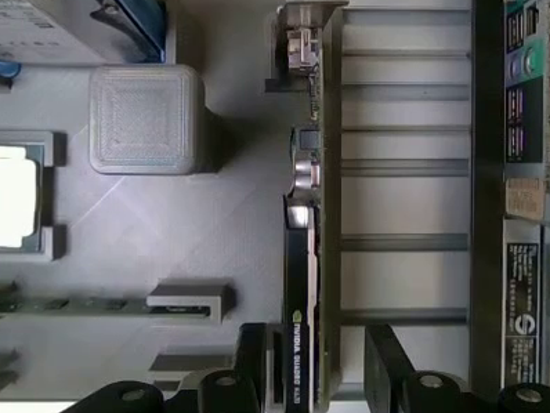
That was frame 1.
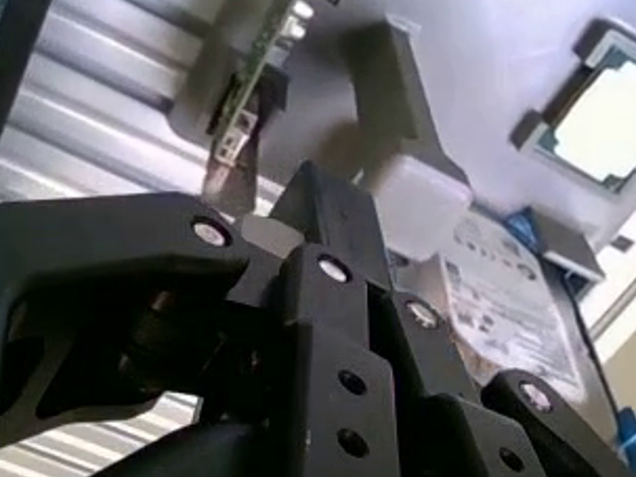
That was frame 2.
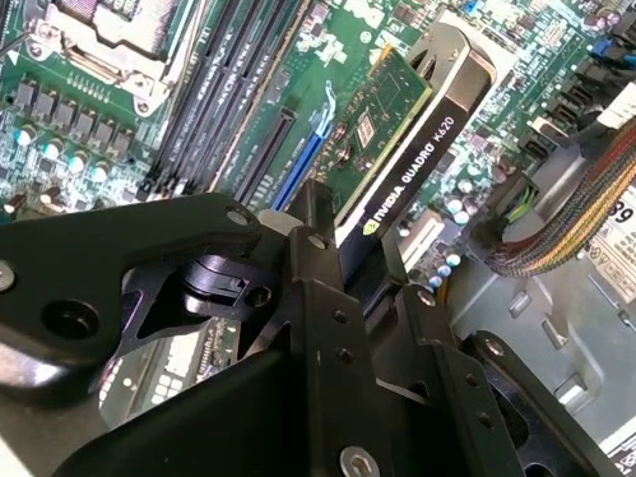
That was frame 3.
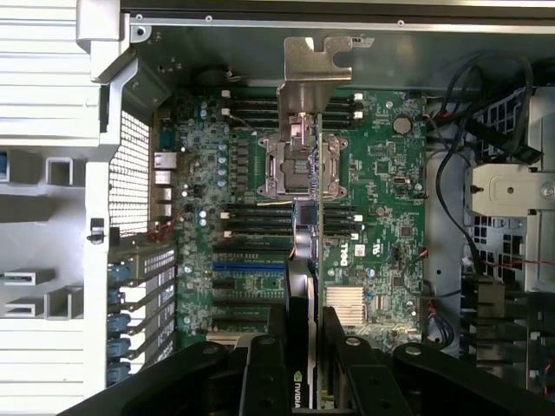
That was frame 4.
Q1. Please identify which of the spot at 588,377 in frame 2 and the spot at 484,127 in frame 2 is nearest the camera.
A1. spot at 588,377 in frame 2

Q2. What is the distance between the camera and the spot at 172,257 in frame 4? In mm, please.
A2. 376

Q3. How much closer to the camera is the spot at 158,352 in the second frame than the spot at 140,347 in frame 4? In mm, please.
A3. 186

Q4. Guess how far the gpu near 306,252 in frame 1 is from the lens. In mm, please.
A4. 207

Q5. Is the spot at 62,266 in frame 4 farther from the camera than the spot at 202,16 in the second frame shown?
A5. Yes

